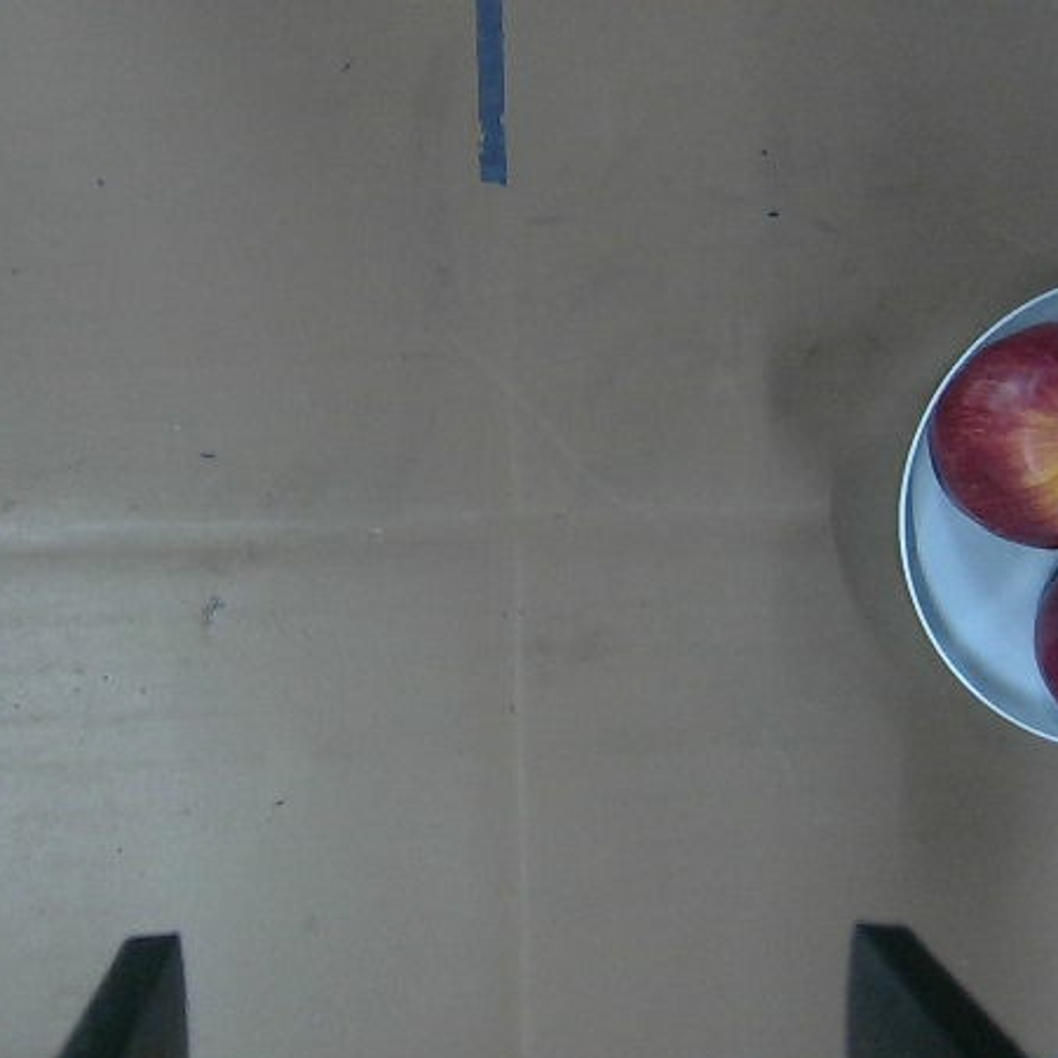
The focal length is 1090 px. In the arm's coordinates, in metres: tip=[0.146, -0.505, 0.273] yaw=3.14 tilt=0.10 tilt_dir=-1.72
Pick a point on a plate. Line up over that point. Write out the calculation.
Plate: pixel (962, 615)
Going straight down, the gripper lands at: (457, 705)
Offset right in the picture ≈ 0.199 m
Offset up in the picture ≈ 0.031 m
Picture right, in the arm's axes = (cos(yaw), sin(yaw)) = (cos(3.14), sin(3.14)) = (-1.000, 0.002)
Picture up, in the arm's axes = (-sin(yaw), cos(yaw)) = (-0.002, -1.000)
Move = offset right * picture right + offset up * picture up = 0.199 * (-1.000, 0.002) + 0.031 * (-0.002, -1.000) = (-0.199, -0.031) m
Target = tip + move = (0.146, -0.505) + (-0.199, -0.031) = (-0.053, -0.536) m
Distance to move = sqrt((-0.199)^2 + (-0.031)^2) = 0.201 m
Lined up before the move (within 0.02 m)? 0.201 >= 0.02, so no
